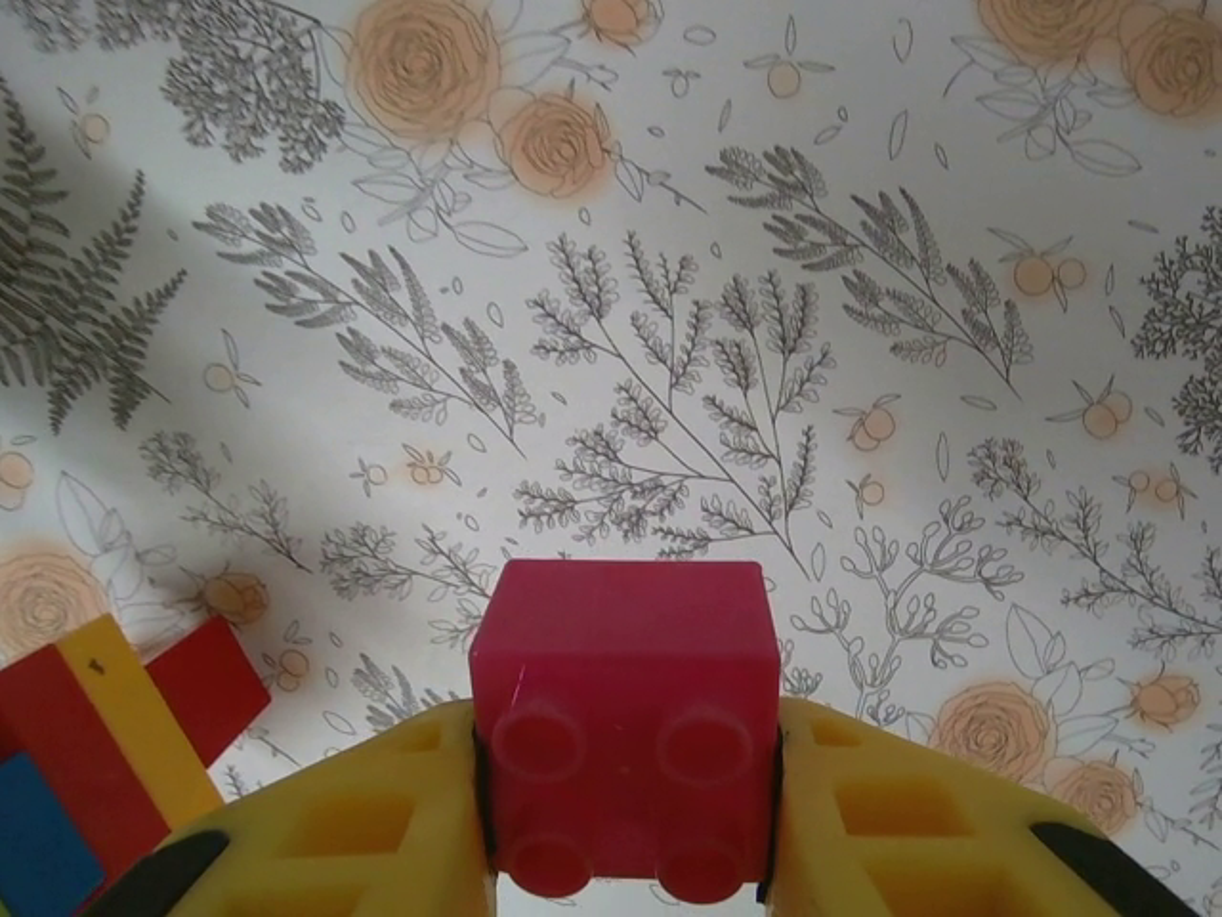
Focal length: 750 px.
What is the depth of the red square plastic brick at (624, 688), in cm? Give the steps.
Real size ≈ 3.4 cm
Endpoints: (622, 877), (626, 561)
Apparent size = √((626 − 622)² + (877 − 561)²) = 316 px
Distance from the camera = focal length × real size / apparent size = 750 × 3.4 / 316 = 8.1 cm
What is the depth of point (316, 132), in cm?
20.2
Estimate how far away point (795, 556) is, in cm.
22.2
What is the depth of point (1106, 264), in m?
0.21
